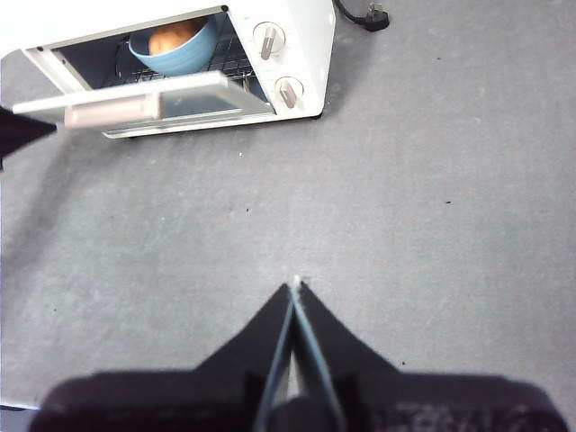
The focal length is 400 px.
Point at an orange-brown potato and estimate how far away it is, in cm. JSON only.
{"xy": [172, 38], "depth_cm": 50.0}
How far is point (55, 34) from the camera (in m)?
0.49
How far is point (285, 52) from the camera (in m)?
0.47
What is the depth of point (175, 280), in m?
0.51
